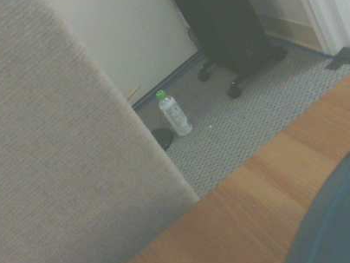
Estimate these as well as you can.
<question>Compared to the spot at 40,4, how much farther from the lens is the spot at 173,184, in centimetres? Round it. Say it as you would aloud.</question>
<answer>Eleven centimetres</answer>
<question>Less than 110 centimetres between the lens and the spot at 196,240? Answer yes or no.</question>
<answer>Yes</answer>
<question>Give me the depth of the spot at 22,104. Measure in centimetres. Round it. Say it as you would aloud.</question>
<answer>Forty-one centimetres</answer>
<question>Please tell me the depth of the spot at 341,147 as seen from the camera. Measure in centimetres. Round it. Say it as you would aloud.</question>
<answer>Forty-five centimetres</answer>
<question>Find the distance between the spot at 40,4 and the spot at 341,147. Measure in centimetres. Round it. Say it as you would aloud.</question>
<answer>Twenty-seven centimetres</answer>
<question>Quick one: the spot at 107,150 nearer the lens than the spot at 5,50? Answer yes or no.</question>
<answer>No</answer>
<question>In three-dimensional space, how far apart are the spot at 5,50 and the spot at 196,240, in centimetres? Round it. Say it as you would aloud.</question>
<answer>Twenty-two centimetres</answer>
